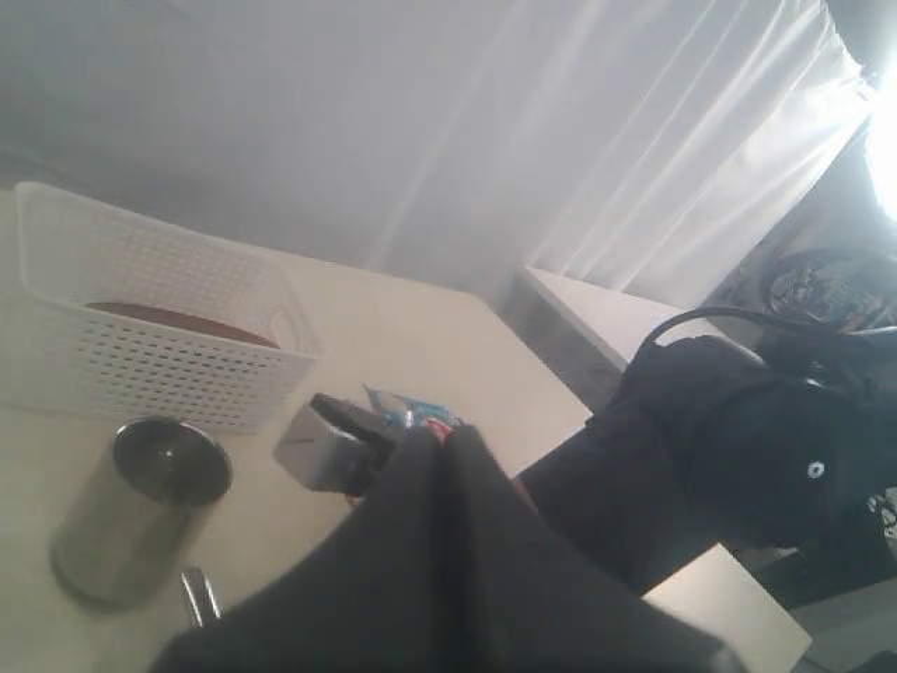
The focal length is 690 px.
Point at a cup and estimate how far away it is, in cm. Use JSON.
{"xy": [142, 505], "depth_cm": 33.5}
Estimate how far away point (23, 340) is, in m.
0.421
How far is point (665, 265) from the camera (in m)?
2.266
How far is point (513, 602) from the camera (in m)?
0.065
